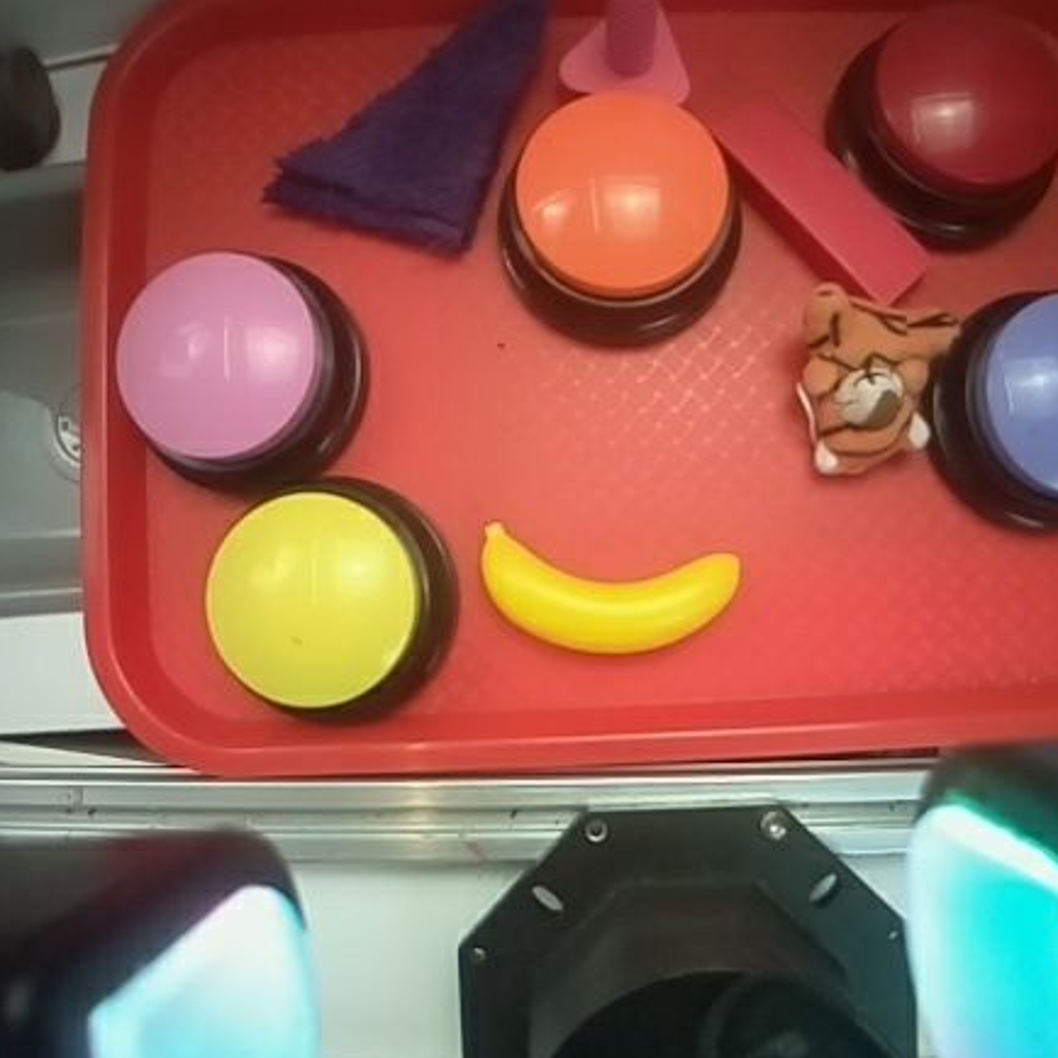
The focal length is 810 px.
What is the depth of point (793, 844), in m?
0.27
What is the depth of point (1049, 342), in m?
0.26
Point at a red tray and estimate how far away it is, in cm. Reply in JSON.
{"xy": [654, 725], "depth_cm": 28.0}
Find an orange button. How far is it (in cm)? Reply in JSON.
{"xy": [622, 198], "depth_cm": 25.7}
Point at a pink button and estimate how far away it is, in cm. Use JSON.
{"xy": [230, 364], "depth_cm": 25.7}
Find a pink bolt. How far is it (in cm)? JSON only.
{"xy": [632, 47], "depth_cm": 27.2}
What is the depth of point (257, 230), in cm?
29.2
